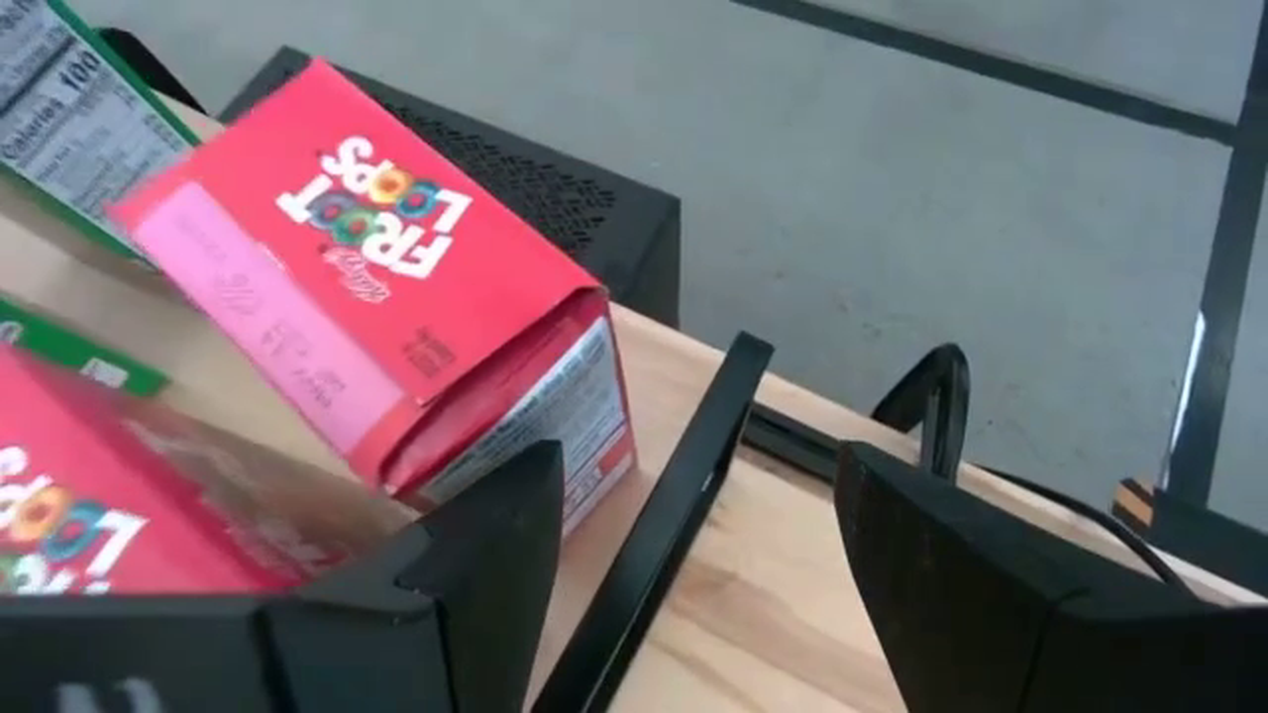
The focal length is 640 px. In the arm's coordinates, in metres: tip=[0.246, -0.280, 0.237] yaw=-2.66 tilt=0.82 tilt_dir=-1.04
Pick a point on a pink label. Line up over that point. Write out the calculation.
Pink label: at (191, 236)
Where the gripper would land: (688, 606)
Offset right in the image ~ -0.075 m
Offset up in the image ~ 0.027 m
Image right, in the arm's axes = (cos(yaw), sin(yaw)) = (cos(-2.66), sin(-2.66)) = (-0.886, -0.463)
Image up, in the arm's axes = (-sin(yaw), cos(yaw)) = (0.463, -0.886)
Move = offset right * image right + offset up * image up = -0.075 * (-0.886, -0.463) + 0.027 * (0.463, -0.886) = (0.079, 0.011) m
Goal = tip + move = (0.246, -0.280) + (0.079, 0.011) = (0.325, -0.269) m
Length of the move = sqrt(0.079**2 + 0.011**2) = 0.080 m
Lined up to begin with (within 0.02 m)? 0.080 >= 0.02, so no
